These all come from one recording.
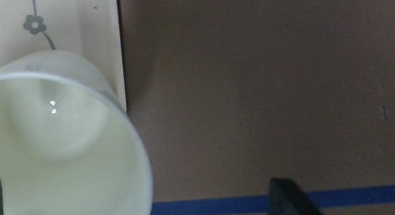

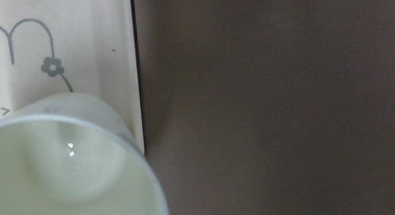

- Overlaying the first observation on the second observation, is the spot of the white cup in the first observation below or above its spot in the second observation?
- above
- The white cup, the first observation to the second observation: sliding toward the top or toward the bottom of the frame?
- toward the bottom
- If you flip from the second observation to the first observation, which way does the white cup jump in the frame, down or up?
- up
